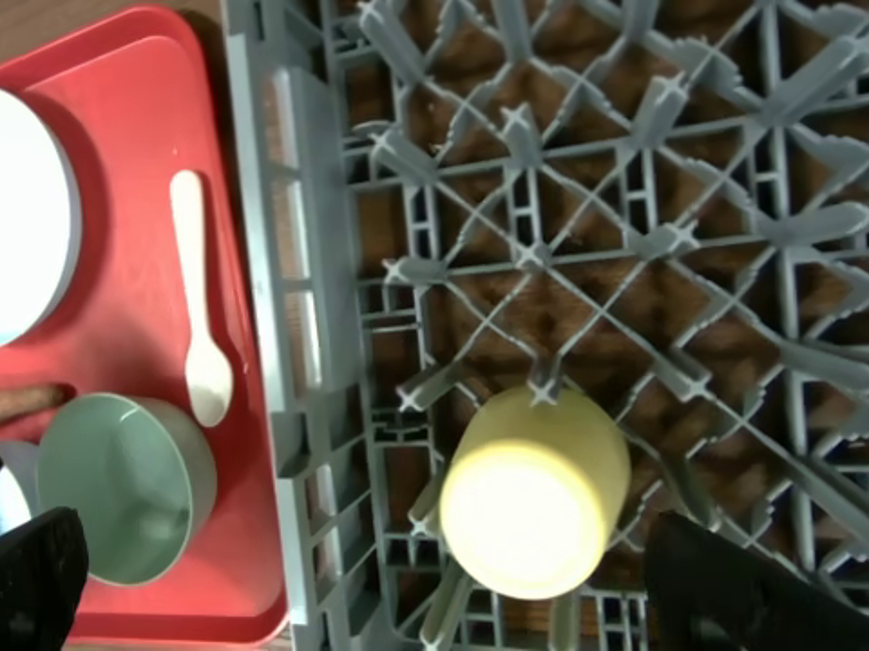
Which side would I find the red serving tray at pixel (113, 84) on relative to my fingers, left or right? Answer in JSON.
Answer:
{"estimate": "left"}
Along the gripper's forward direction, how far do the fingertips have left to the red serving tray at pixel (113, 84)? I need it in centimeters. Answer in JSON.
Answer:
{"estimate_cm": 34.3}
